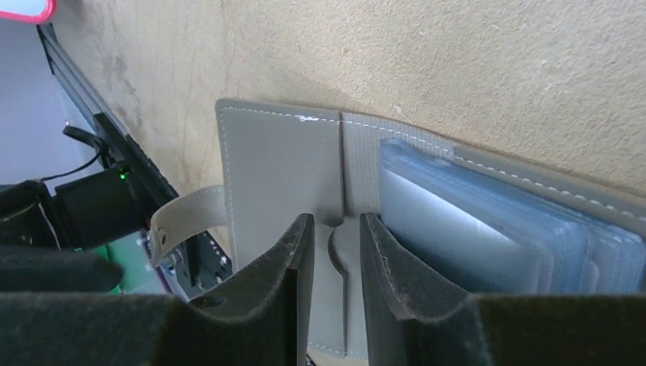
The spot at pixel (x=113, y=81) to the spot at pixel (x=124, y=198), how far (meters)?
0.102 m
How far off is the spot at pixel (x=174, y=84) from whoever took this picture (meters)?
0.258 m
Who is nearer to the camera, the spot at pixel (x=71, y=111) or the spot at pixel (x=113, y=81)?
the spot at pixel (x=113, y=81)
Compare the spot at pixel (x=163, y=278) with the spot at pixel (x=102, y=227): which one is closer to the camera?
the spot at pixel (x=102, y=227)
